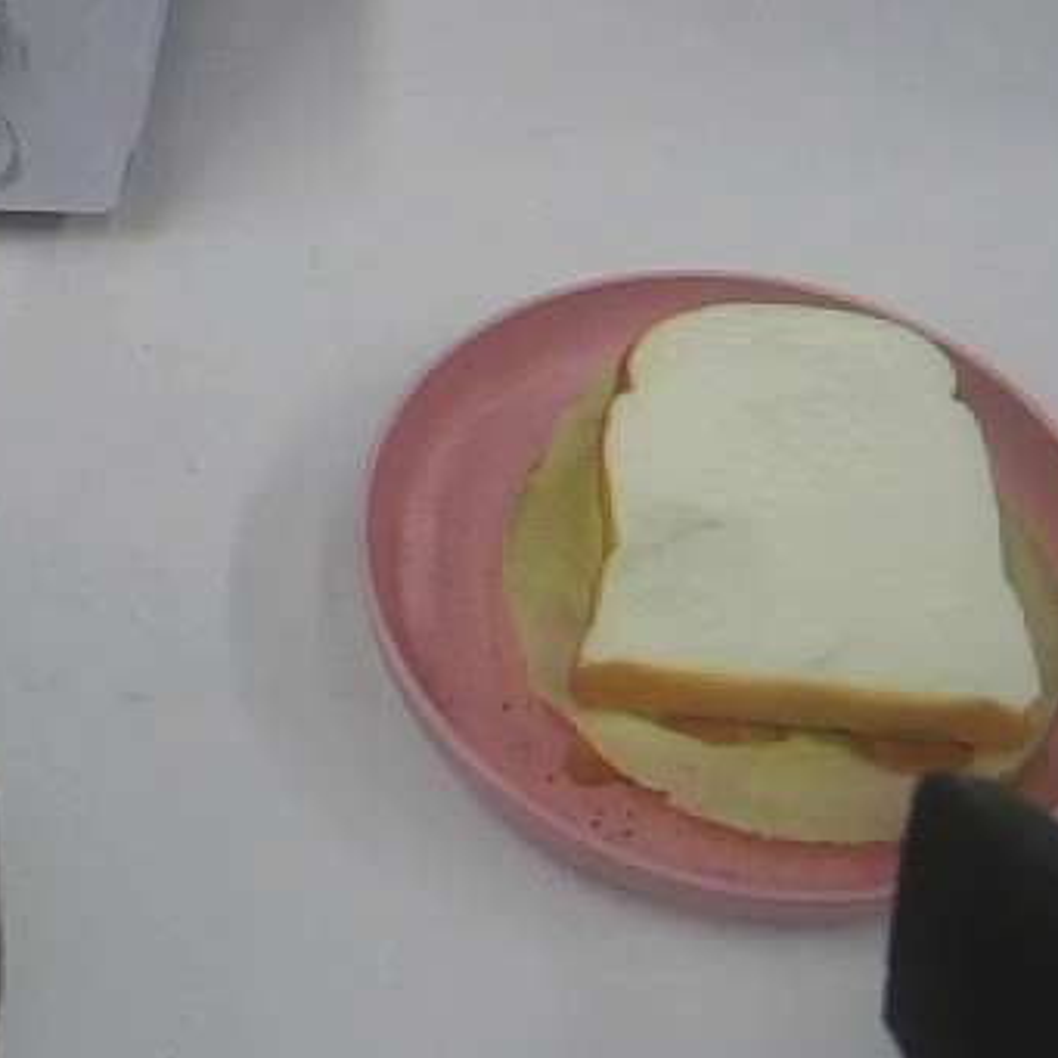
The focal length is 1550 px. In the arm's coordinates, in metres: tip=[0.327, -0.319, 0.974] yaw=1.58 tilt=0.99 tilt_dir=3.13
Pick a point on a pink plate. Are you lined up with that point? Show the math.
Pink plate: pixel (448, 578)
Spot straight below the gripper: below the image
Error right in the image: about 0.014 m
Error up in the image: about 0.188 m
Image right, in the arm's axes = (cos(yaw), sin(yaw)) = (cos(1.58), sin(1.58)) = (-0.009, 1.000)
Image up, in the arm's axes = (-sin(yaw), cos(yaw)) = (-1.000, -0.009)
Move = error right * image right + error up * image up = 0.014 * (-0.009, 1.000) + 0.188 * (-1.000, -0.009) = (-0.188, 0.012) m
New position = tip + move = (0.327, -0.319) + (-0.188, 0.012) = (0.139, -0.307) m
Length of the move = sqrt((-0.188)^2 + 0.012^2) = 0.188 m
Lined up (within 0.02 m)? 0.188 >= 0.02, so no
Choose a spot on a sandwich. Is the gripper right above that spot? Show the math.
Sandwich: pixel (795, 529)
Spot straight below the gripper: below the image
Error right in the image: about 0.100 m
Error up in the image: about 0.174 m
Image right, in the arm's axes = (cos(yaw), sin(yaw)) = (cos(1.58), sin(1.58)) = (-0.009, 1.000)
Image up, in the arm's axes = (-sin(yaw), cos(yaw)) = (-1.000, -0.009)
Move = error right * image right + error up * image up = 0.100 * (-0.009, 1.000) + 0.174 * (-1.000, -0.009) = (-0.175, 0.098) m
New position = tip + move = (0.327, -0.319) + (-0.175, 0.098) = (0.152, -0.221) m
Length of the move = sqrt((-0.175)^2 + 0.098^2) = 0.201 m
Lined up (within 0.02 m)? 0.201 >= 0.02, so no
